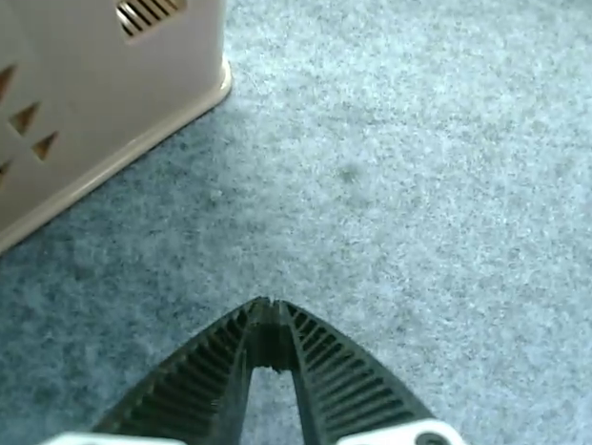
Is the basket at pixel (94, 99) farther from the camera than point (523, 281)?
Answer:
No
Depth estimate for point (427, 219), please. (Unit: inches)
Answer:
Around 7.1 inches.
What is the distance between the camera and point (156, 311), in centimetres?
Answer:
It's about 15.2 centimetres away.
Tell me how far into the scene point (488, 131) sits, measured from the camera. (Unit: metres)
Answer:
Roughly 0.202 metres.
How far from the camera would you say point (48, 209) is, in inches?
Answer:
Looks like 6.1 inches.
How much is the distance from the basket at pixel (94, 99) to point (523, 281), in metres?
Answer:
About 0.177 metres, straight-line.
